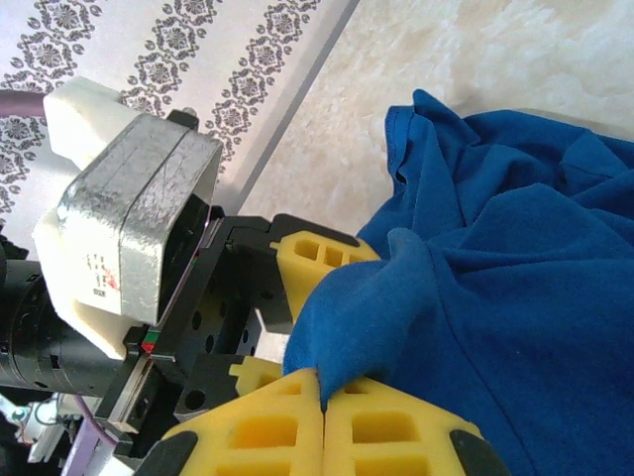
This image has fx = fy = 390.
Question: Estimate depth: the royal-blue cotton t-shirt at column 495, row 278.
Answer: 16.3 cm.

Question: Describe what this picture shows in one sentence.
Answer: A robot gripper with yellow fingers is pinching a piece of blue fabric that lies on a pale, mottled surface.

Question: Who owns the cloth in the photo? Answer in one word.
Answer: Unknown

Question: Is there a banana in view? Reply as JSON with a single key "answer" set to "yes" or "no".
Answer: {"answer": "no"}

